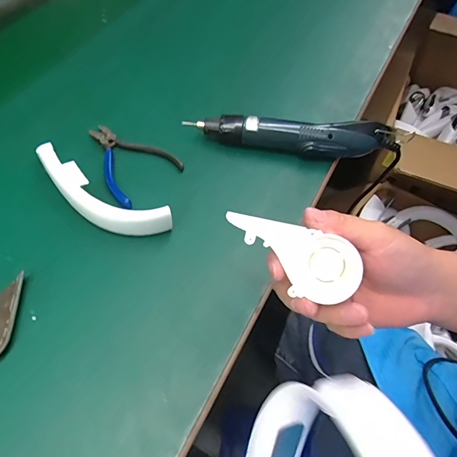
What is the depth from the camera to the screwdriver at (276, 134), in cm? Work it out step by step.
Edge pixels: (183, 125), (394, 136)
True size across the view ~ 24.2 cm
Apparent size = sqrt((394 - 183)**2 + (136 - 125)**2) = 211 px
Focal length ~ 380 px
Distance = focal length * true size / apparent size = 380 * 24.2 / 211 = 43.6 cm
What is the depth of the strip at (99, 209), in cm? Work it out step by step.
Edge pixels: (36, 153), (172, 227)
True size across the view ~ 15.3 cm
Apparent size = sqrt((172 - 36)**2 + (227 - 153)**2) = 155 px
Distance = focal length * true size / apparent size = 380 * 15.3 / 155 = 37.5 cm
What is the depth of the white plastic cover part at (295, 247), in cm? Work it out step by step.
Edge pixels: (228, 221), (360, 254)
True size across the view ~ 9.1 cm
Apparent size = sqrt((360 - 228)**2 + (254 - 221)**2) = 136 px
Distance = focal length * true size / apparent size = 380 * 9.1 / 136 = 25.4 cm
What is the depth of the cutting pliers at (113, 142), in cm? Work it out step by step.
Edge pixels: (88, 131), (183, 170)
True size across the view ~ 11.3 cm
Apparent size = sqrt((183 - 88)**2 + (170 - 131)**2) = 103 px
Distance = focal length * true size / apparent size = 380 * 11.3 / 103 = 41.7 cm
